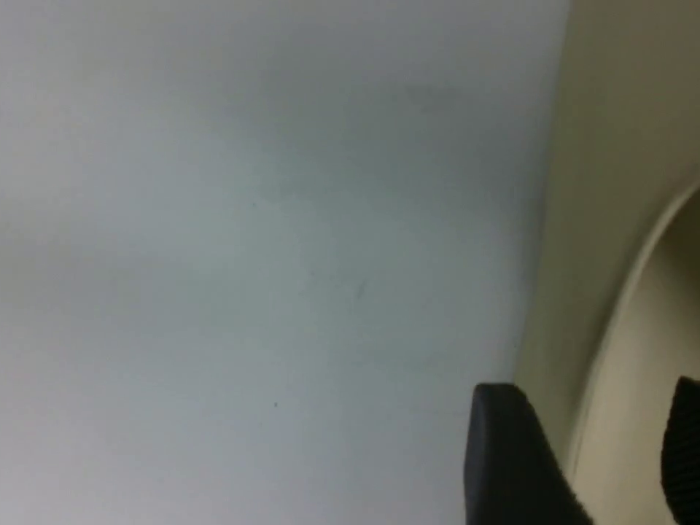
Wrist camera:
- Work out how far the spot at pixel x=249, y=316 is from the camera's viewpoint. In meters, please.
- The depth is 0.186 meters.
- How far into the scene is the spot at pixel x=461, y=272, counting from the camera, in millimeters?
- Roughly 190 millimeters.
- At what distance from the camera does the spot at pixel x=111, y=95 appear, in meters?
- It's roughly 0.188 meters from the lens.
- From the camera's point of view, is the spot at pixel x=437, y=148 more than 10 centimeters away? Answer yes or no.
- Yes.
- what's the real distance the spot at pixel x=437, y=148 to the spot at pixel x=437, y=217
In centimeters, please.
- Roughly 2.0 centimeters in a straight line.
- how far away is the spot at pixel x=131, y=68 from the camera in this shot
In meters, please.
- Maybe 0.189 meters.
